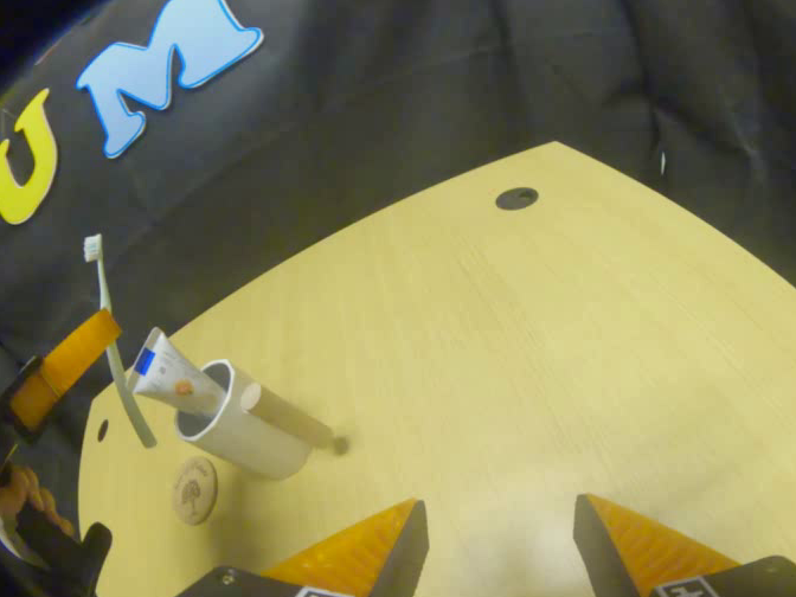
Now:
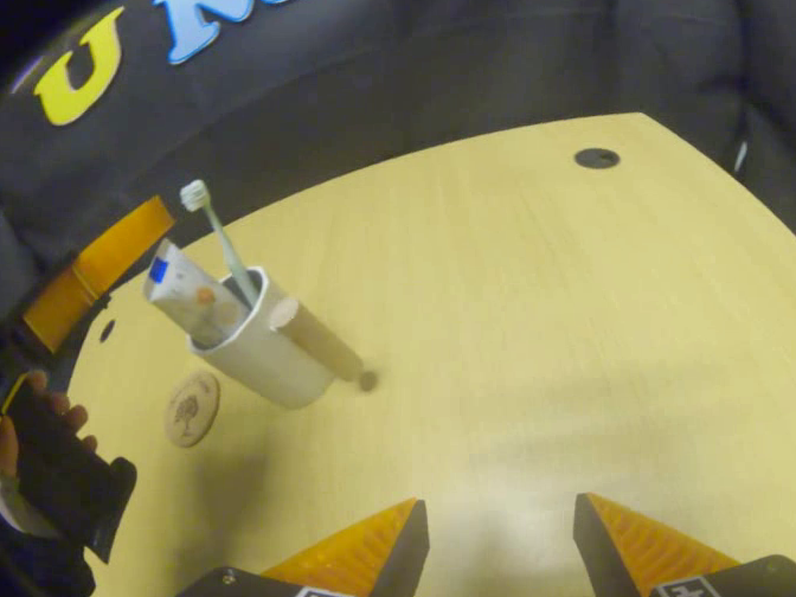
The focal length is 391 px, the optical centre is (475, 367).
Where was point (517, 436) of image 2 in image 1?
[485, 473]
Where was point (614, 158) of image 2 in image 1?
[533, 194]
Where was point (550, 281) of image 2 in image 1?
[489, 325]
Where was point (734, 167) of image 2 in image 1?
[658, 174]
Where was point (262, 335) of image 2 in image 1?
[238, 418]
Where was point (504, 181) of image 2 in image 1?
[434, 239]
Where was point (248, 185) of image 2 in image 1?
[203, 279]
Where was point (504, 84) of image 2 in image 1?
[419, 143]
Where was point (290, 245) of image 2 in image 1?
[251, 334]
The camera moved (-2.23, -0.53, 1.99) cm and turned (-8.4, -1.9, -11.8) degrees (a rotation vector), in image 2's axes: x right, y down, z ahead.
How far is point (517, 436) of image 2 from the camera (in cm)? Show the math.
In image 1: (485, 473)
Lens distortion: too large to triangulate
Depth: about 23.1 cm
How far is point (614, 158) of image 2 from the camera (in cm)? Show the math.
In image 1: (533, 194)
Lens distortion: too large to triangulate
Depth: about 36.2 cm
